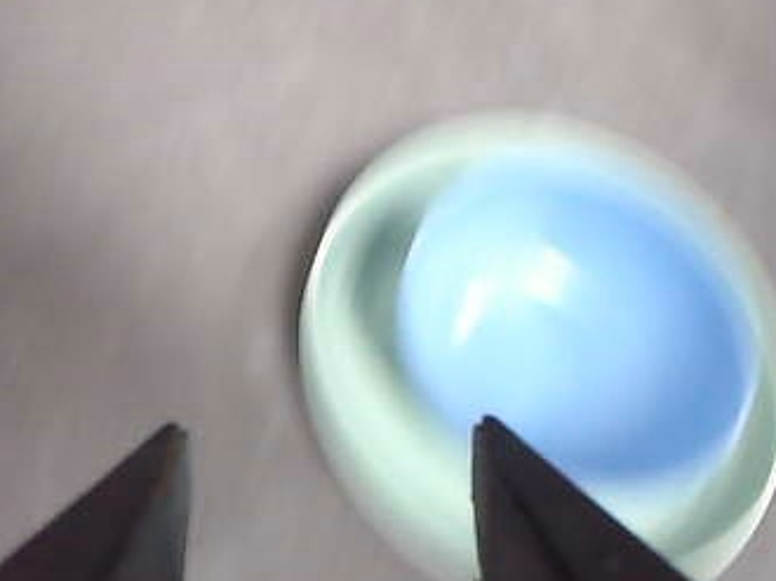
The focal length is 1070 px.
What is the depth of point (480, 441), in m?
0.116
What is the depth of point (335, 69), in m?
0.494
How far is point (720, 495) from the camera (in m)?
0.417
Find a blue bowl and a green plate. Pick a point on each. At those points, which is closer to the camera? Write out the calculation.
Blue bowl: at (570, 311), depth ≈ 44.8 cm
Green plate: at (403, 466), depth ≈ 40.1 cm
Comparison: 40.1 < 44.8
Closer to the camera: green plate
